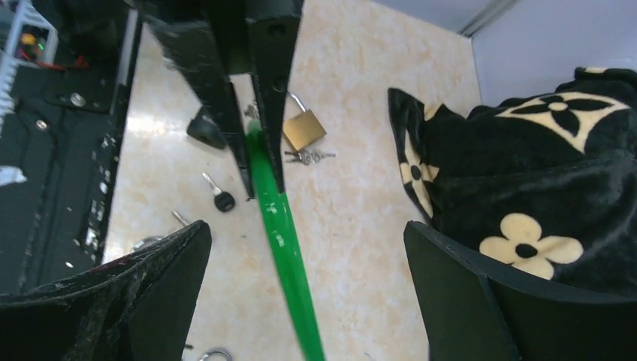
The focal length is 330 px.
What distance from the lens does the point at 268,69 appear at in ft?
0.467

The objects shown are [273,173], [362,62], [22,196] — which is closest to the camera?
[273,173]

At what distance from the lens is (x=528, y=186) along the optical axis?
44.5 cm

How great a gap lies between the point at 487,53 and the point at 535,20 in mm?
116

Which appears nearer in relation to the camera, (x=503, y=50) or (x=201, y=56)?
(x=201, y=56)

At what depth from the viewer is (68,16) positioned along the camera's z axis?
0.327 metres

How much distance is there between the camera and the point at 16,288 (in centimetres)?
34.0

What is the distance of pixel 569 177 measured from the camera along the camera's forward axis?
1.421 feet

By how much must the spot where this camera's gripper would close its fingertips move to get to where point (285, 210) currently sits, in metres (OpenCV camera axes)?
(-0.014, -0.005, 0.029)

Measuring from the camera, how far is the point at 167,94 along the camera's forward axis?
0.463 m

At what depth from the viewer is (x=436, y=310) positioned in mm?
106

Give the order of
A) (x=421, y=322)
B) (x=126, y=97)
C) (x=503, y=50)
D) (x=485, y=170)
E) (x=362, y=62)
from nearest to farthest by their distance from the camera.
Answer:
(x=126, y=97), (x=485, y=170), (x=421, y=322), (x=362, y=62), (x=503, y=50)

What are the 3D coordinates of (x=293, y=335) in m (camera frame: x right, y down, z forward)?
(-0.035, 0.210, 0.447)

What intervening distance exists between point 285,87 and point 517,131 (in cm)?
45.6

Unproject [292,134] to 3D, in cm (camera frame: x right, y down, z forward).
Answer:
(-4.1, -7.5, 51.0)

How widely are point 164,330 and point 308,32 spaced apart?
1.953 ft

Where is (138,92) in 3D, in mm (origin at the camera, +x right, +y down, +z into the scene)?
(-250, -126, 447)

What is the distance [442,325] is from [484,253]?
0.417 m

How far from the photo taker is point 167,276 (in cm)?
9.7

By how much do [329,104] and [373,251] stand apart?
0.265 metres

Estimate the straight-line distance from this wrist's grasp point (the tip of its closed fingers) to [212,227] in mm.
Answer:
327

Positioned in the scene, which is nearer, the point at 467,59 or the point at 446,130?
the point at 446,130

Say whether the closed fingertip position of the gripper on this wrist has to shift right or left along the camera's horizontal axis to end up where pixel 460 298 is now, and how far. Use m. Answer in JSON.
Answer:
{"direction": "right", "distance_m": 0.043}

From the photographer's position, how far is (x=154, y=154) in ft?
1.426

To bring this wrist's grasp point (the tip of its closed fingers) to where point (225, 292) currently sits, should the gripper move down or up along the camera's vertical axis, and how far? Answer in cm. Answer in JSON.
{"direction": "down", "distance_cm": 12.3}

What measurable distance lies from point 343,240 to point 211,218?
0.205 m

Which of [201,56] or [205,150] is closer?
[201,56]
